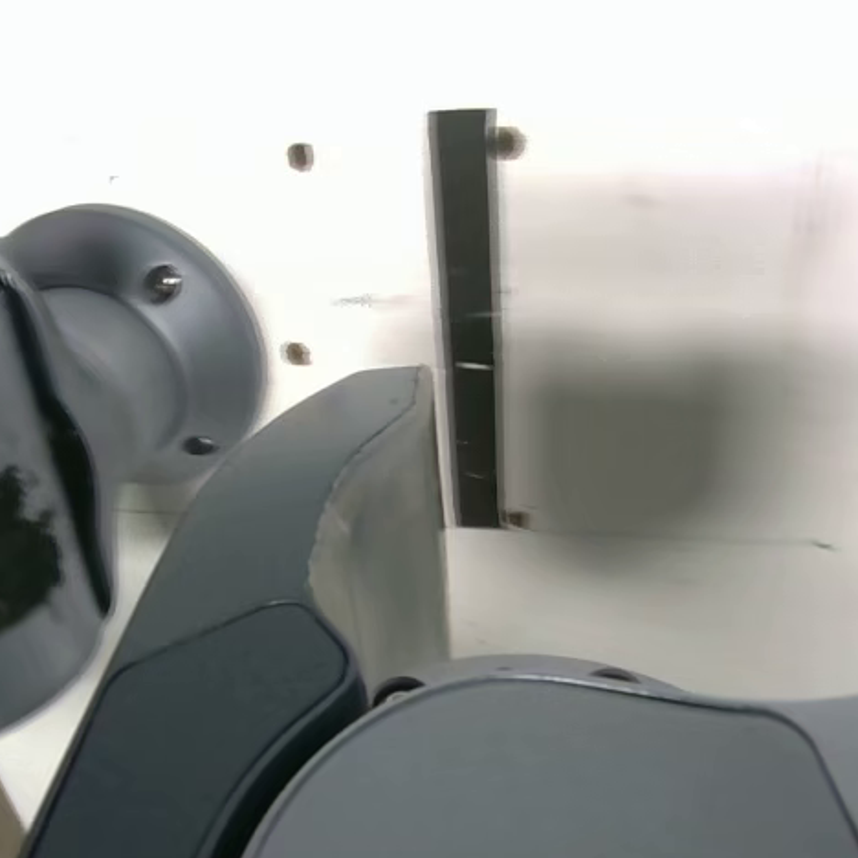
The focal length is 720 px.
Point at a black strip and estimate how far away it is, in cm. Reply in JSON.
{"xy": [466, 312], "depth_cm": 23.8}
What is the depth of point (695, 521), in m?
0.26
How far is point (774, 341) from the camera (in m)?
0.23
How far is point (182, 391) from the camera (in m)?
0.24
